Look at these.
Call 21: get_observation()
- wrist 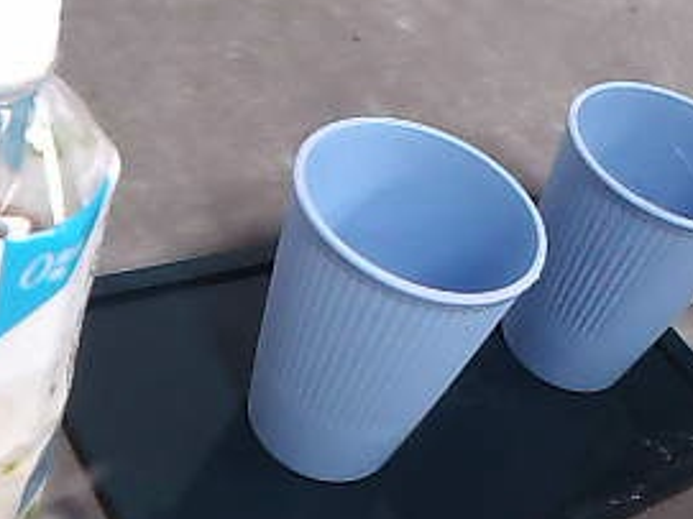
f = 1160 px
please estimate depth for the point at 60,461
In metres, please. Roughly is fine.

About 0.38 m

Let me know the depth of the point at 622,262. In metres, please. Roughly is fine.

About 0.41 m

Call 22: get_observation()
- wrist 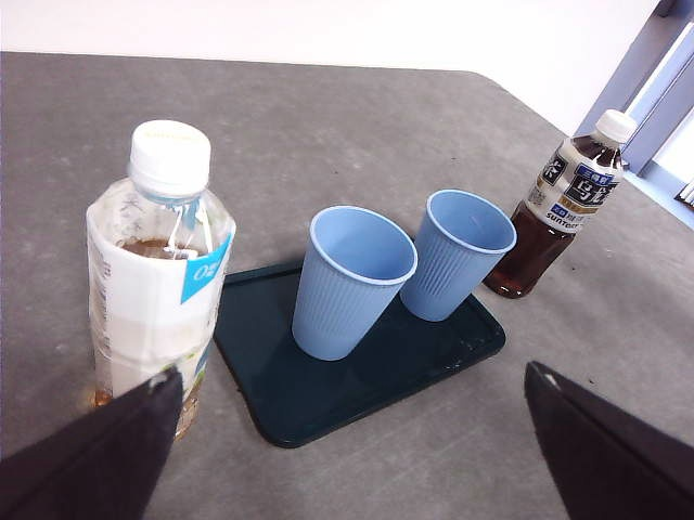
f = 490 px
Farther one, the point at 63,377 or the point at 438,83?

The point at 438,83

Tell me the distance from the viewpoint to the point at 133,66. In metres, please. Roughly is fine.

About 0.65 m

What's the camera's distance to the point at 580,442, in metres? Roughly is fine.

About 0.10 m

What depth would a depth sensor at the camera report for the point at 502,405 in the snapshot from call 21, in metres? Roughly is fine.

About 0.46 m

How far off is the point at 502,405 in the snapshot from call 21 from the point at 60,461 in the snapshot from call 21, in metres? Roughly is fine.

About 0.17 m

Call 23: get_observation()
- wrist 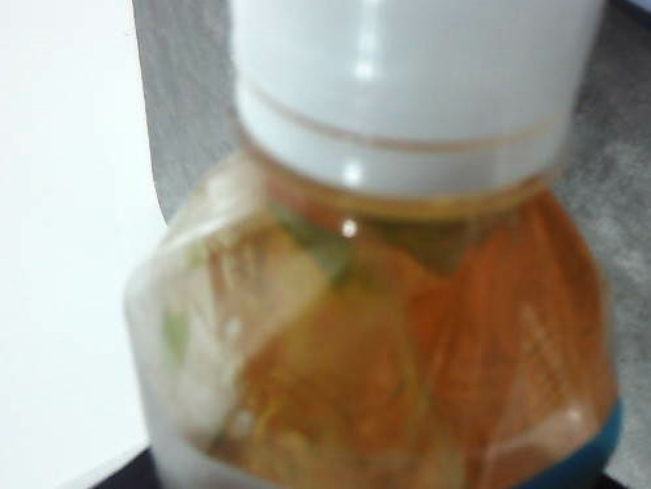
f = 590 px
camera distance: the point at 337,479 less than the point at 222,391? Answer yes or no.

Yes

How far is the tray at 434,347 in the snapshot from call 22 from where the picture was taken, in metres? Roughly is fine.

About 0.45 m

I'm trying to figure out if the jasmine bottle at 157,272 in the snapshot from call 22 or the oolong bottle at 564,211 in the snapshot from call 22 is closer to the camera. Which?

The jasmine bottle

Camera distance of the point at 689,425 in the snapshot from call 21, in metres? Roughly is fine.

About 0.48 m

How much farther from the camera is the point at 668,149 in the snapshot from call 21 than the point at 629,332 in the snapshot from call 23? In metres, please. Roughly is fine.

0.23 m

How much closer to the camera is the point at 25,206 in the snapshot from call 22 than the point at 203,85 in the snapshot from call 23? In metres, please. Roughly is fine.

0.10 m

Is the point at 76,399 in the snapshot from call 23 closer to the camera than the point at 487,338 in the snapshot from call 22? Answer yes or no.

No

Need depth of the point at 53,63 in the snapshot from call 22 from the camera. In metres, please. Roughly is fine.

About 0.60 m

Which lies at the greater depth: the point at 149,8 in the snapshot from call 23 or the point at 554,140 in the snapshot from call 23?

The point at 149,8 in the snapshot from call 23

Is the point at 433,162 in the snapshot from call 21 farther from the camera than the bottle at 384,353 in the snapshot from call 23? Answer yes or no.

Yes

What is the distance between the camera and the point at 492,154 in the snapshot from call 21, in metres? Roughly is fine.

About 0.59 m

